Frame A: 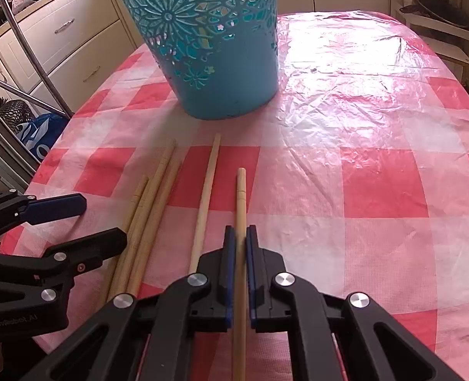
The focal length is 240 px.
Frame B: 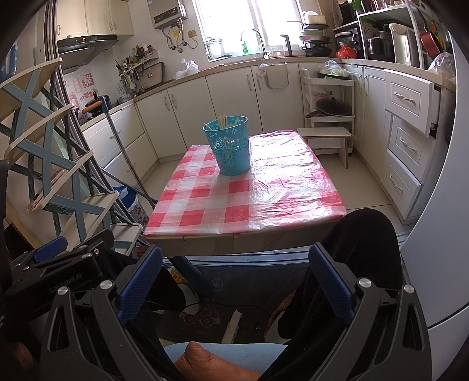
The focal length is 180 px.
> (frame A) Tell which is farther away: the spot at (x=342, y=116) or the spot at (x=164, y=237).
The spot at (x=342, y=116).
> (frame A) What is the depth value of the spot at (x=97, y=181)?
19.0 cm.
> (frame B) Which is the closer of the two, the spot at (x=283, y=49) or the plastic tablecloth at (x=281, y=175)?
The plastic tablecloth at (x=281, y=175).
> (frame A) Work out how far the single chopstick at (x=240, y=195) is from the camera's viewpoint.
14.7 cm.
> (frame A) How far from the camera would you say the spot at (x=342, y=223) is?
12.3 cm.
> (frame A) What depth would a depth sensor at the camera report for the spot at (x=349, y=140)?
15.3 cm.
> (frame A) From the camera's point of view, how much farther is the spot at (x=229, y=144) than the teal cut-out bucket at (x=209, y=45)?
4.0 cm.
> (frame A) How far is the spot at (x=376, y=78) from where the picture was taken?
18.5 cm.
